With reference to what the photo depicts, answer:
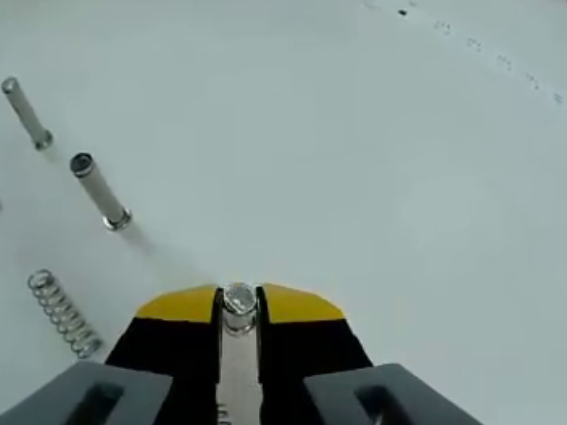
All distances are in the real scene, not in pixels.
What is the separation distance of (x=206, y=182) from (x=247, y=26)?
0.559 ft

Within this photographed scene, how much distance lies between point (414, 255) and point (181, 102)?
0.186 meters

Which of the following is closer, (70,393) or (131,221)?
(70,393)

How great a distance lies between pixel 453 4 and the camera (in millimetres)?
361

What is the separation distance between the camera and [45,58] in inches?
9.15

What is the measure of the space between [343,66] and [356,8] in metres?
0.112

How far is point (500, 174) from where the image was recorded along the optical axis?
0.228 m

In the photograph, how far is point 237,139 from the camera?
8.45 inches

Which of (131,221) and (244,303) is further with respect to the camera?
(131,221)

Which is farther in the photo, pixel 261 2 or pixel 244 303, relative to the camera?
pixel 261 2

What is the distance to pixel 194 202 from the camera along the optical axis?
19.1 centimetres

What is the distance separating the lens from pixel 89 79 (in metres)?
0.225

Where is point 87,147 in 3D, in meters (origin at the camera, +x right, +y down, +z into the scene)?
(-0.130, -0.040, 0.198)

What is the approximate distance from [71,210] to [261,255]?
0.115m

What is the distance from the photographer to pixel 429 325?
0.172 meters

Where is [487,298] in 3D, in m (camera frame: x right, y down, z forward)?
(0.128, 0.060, 0.182)

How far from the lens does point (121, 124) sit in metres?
0.209

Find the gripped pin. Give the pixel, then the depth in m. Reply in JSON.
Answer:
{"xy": [239, 305], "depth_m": 0.118}
